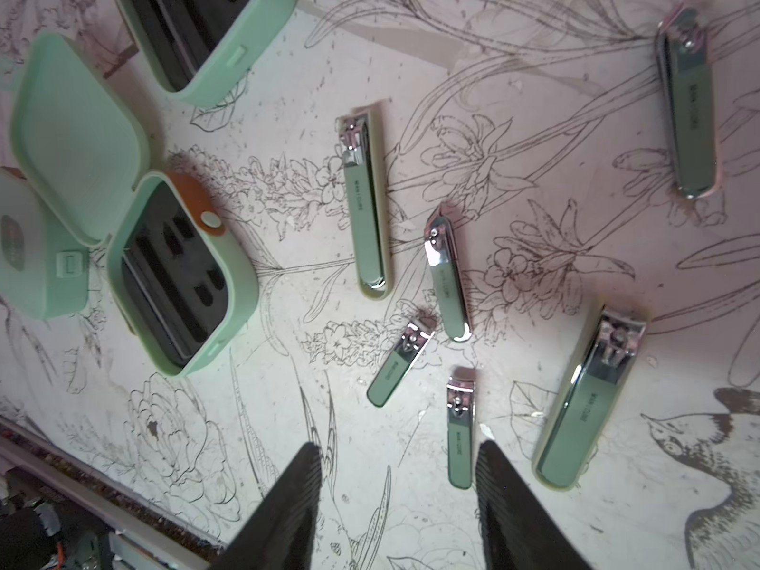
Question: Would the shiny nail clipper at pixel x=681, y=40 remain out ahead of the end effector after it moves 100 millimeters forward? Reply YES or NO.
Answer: NO

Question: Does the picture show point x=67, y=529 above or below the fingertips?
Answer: Below

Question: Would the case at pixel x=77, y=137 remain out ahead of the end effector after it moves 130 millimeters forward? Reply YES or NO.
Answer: YES

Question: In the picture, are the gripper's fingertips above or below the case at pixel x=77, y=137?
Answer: Below

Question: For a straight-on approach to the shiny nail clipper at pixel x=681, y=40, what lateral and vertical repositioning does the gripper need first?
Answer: Right: 91 millimeters, then up: 106 millimeters

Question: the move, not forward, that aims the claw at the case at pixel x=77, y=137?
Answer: Left: 232 millimeters, then up: 70 millimeters

